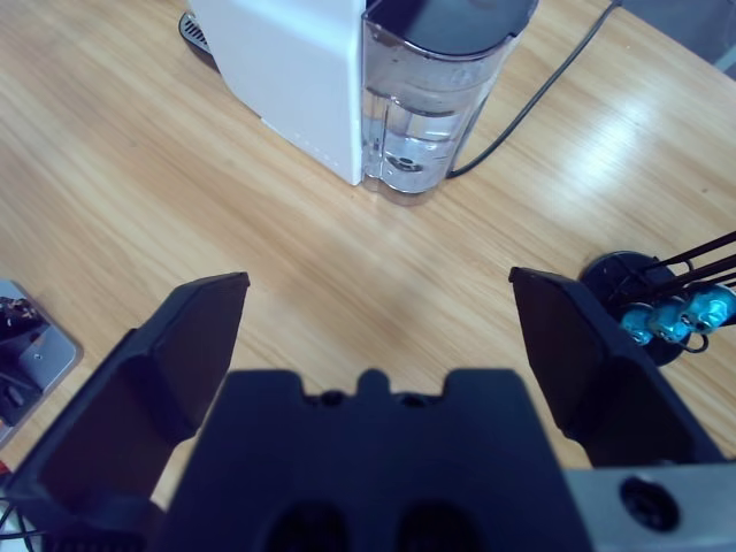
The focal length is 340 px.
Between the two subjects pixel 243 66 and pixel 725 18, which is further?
pixel 725 18

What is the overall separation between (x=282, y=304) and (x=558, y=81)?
1.286 ft

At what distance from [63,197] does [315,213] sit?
245 mm

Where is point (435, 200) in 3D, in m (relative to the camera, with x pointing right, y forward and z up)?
(0.058, 0.342, 0.092)

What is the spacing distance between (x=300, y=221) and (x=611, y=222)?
1.022 ft

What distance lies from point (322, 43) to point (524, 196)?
237mm

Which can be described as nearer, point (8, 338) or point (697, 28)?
point (8, 338)

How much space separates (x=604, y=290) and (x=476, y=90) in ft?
0.724

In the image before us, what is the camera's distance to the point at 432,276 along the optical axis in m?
0.323

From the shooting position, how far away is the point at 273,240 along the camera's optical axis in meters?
0.324

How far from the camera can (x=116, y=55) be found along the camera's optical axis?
0.368 metres

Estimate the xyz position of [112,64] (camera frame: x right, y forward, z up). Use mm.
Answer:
(-292, 366, 250)

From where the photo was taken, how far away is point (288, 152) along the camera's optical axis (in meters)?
0.348

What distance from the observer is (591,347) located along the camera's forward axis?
76 millimetres

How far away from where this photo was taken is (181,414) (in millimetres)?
81

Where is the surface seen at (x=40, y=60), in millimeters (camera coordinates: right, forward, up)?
(-382, 364, 263)

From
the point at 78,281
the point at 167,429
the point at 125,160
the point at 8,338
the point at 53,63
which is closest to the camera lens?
the point at 167,429

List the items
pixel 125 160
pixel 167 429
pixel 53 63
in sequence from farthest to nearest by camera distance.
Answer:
pixel 53 63 → pixel 125 160 → pixel 167 429

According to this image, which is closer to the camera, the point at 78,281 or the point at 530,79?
the point at 78,281

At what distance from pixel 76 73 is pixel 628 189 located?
60.8 cm

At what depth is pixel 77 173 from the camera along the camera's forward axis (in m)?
0.332

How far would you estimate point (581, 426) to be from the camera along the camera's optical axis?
0.082 meters

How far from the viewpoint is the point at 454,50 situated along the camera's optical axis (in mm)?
177
